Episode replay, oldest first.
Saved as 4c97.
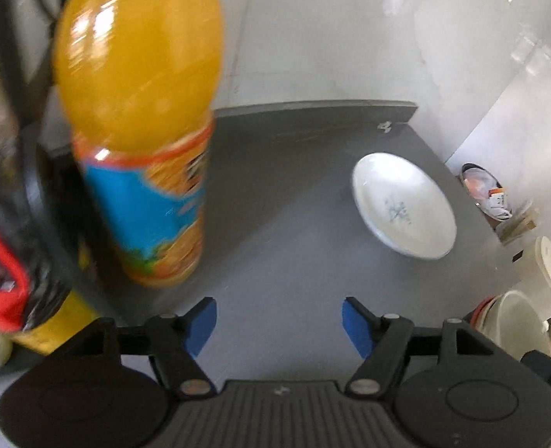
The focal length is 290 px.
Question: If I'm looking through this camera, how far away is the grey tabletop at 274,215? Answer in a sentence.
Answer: The estimated depth of the grey tabletop at 274,215 from the camera is 32.9cm.

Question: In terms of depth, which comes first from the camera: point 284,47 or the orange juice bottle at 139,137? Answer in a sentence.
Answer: In the comparison between point 284,47 and the orange juice bottle at 139,137, the closer to the camera is the orange juice bottle at 139,137.

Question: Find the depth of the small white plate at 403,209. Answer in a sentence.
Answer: The camera depth at the small white plate at 403,209 is 38.5cm.

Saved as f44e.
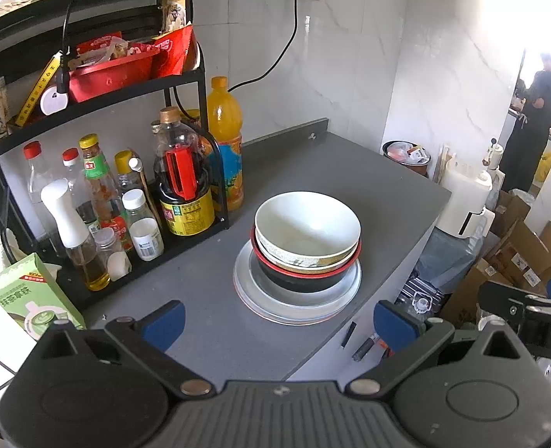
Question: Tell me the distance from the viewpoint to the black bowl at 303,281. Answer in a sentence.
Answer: Seen from the camera, the black bowl at 303,281 lies at a depth of 38.7cm.

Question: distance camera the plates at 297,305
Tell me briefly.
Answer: The camera depth at the plates at 297,305 is 40.5cm.

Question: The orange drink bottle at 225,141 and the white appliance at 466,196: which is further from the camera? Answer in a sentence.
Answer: From the camera's viewpoint, the farther of the orange drink bottle at 225,141 and the white appliance at 466,196 is the white appliance.

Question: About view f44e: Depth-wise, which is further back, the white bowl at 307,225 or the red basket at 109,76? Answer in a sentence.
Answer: Comparing how far the white bowl at 307,225 and the red basket at 109,76 are from the camera, the farther is the white bowl.

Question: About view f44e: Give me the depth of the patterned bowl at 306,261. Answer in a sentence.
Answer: Looking through the camera, the patterned bowl at 306,261 is about 36.5cm away.

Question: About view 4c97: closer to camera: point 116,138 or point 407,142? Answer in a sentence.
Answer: The nearer to the camera, of point 116,138 and point 407,142, is point 116,138.

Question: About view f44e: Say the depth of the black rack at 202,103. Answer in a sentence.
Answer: The black rack at 202,103 has a depth from the camera of 45.1cm.

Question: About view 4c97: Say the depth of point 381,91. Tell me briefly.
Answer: From the lens, point 381,91 is about 45.4cm away.

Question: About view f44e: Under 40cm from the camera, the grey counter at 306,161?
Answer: no

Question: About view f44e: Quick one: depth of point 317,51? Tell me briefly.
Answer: The distance between the lens and point 317,51 is 79.1cm.

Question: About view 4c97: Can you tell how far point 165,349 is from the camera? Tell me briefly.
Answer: The depth of point 165,349 is 7.5cm.

